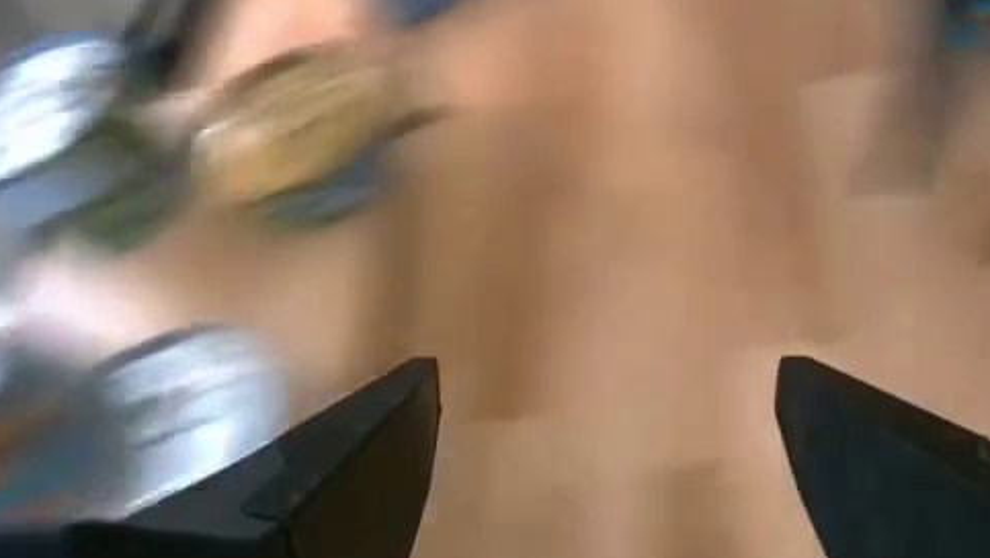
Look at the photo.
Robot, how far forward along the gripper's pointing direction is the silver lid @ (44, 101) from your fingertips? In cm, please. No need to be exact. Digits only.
21

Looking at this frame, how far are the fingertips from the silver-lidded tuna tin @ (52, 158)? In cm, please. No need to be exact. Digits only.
29

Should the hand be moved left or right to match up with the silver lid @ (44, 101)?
left

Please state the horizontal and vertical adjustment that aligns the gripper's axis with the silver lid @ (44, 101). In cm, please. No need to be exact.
left 24 / up 3

